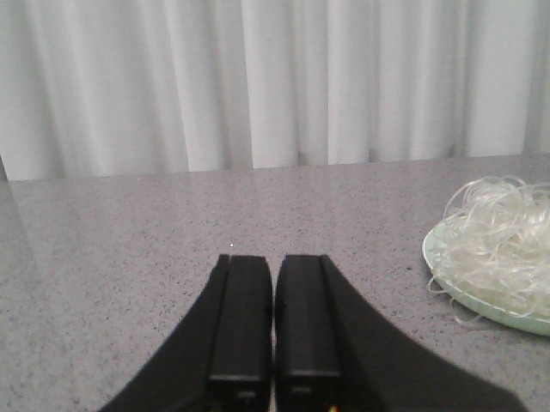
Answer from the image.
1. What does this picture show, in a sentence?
It shows a robot gripper's black fingers over a speckled surface, with a pale green plate of thin, noodle-like strands off to the right.
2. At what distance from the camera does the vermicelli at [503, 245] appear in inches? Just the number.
12.4
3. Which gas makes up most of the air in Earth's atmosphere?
Nitrogen
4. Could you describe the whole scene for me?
A speckled greyish countertop stretches back to a pale, pleated curtain-like backdrop. On the right, partly cut off by the frame, a light green plate holds a tangled heap of thin, translucent white strands. Two dark gripper fingers reach in from the bottom of the view.
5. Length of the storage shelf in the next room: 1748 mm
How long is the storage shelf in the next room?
1748 mm
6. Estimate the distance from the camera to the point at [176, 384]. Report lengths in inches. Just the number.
2.6
